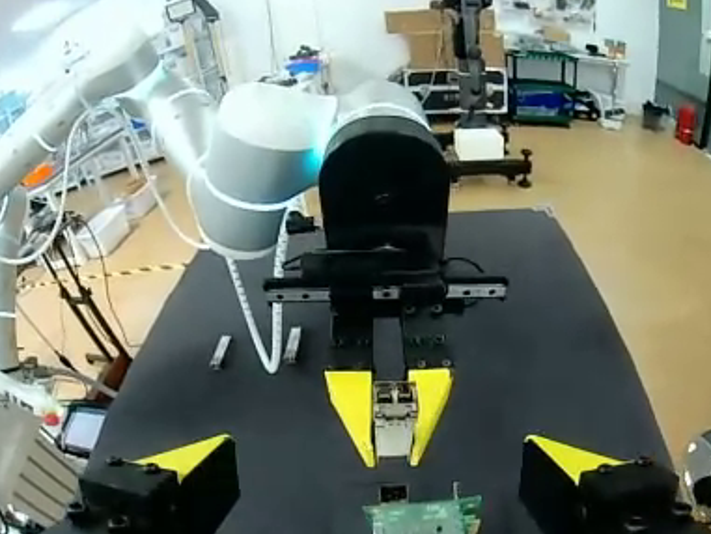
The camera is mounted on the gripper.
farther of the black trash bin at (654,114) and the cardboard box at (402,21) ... The black trash bin
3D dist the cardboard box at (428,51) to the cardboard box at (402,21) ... 0.347 m
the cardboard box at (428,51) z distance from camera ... 2.694 m
